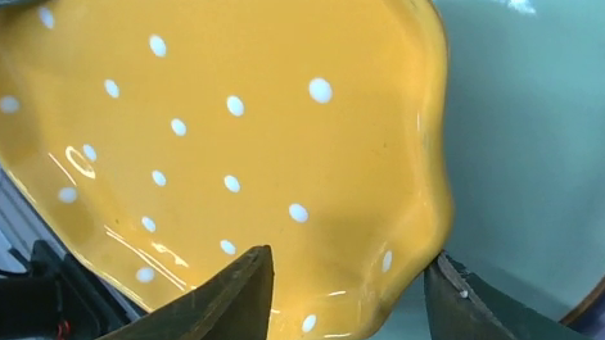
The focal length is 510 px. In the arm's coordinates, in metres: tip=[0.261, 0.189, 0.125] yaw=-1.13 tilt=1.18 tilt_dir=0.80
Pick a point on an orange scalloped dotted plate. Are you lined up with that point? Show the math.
Orange scalloped dotted plate: at (227, 87)
Where the gripper would land, going straight down: (370, 257)
Gap right in the picture ≈ -0.028 m
Gap up in the picture ≈ 0.052 m
Picture right, in the arm's axes = (cos(yaw), sin(yaw)) = (cos(-1.13), sin(-1.13)) = (0.427, -0.904)
Picture up, in the arm's axes = (-sin(yaw), cos(yaw)) = (0.904, 0.427)
Move = gap right × picture right + gap up × picture up = -0.028 × (0.427, -0.904) + 0.052 × (0.904, 0.427) = (0.035, 0.048) m
Target = tip + move = (0.261, 0.189) + (0.035, 0.048) = (0.296, 0.237) m
Length of the move = √(0.035² + 0.048²) = 0.059 m
Lined up (within 0.02 m)? 0.059 ≥ 0.02, so no
